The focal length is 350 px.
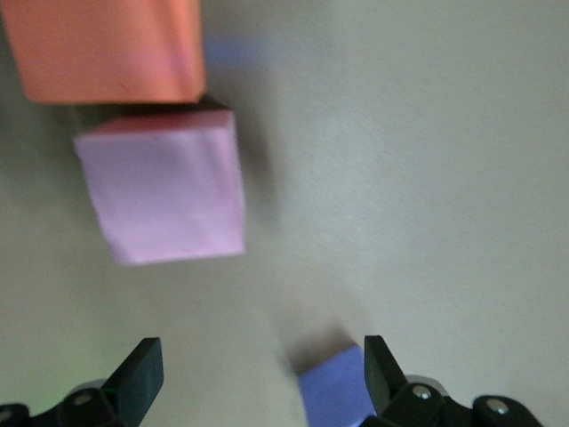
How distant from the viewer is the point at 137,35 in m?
0.122

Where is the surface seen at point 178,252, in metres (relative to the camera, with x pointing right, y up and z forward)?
(-0.049, -0.017, 0.155)

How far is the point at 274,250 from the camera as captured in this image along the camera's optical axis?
9.25 inches

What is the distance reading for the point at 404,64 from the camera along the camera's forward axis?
0.197 meters

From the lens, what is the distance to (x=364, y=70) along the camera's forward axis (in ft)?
0.641

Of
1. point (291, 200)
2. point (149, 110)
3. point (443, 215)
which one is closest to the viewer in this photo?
point (149, 110)

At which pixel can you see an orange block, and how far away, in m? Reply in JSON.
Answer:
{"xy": [107, 49], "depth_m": 0.123}

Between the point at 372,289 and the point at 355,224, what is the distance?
5.8 centimetres

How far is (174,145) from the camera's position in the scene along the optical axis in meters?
0.135

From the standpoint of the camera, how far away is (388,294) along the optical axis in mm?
264

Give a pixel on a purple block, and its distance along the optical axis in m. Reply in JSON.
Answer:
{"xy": [335, 393], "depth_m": 0.255}

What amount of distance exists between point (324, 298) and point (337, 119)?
5.12 inches

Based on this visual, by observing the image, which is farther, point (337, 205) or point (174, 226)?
point (337, 205)

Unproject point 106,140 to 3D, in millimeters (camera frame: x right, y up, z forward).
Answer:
(-70, 28, 132)

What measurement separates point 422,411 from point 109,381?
99mm

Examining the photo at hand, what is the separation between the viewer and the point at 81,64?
0.124 metres

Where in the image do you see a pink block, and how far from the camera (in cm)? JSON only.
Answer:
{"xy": [164, 195], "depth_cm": 14.3}

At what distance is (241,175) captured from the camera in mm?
211

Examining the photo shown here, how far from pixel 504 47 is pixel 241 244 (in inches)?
7.54

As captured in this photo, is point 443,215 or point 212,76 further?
point 443,215
